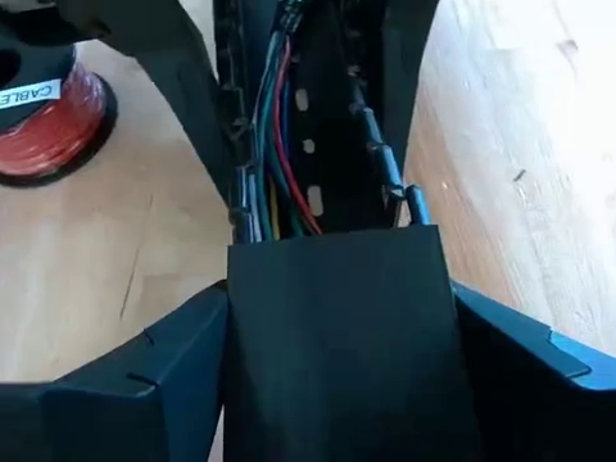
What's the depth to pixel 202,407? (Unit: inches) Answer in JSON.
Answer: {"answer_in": 3.2}
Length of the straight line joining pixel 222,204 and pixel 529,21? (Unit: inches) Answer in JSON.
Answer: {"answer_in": 6.1}
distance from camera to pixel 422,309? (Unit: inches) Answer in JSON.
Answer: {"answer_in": 3.5}
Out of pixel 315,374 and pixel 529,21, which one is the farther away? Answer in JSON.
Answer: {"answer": "pixel 529,21"}
